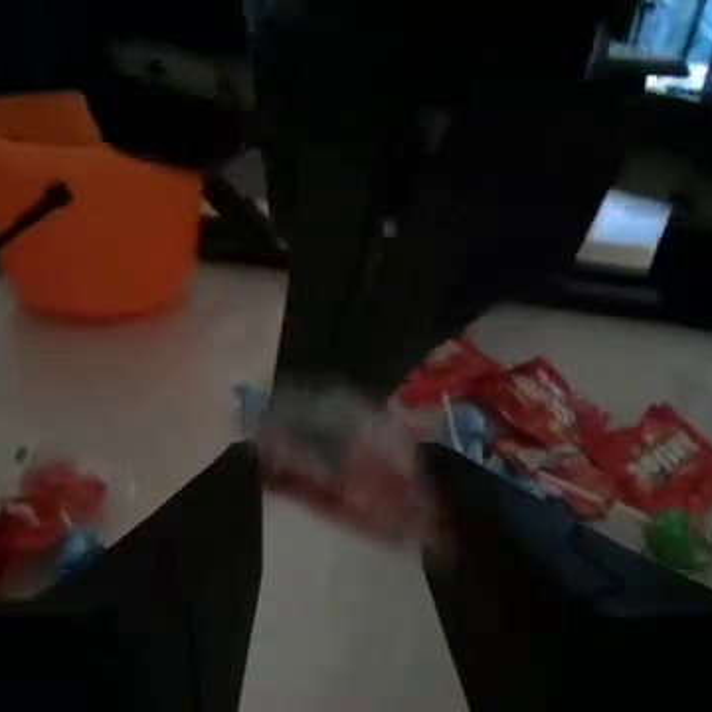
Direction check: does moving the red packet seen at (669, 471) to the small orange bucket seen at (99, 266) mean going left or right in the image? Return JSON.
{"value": "left"}

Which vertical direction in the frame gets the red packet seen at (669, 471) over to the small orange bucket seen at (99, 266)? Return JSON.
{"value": "up"}

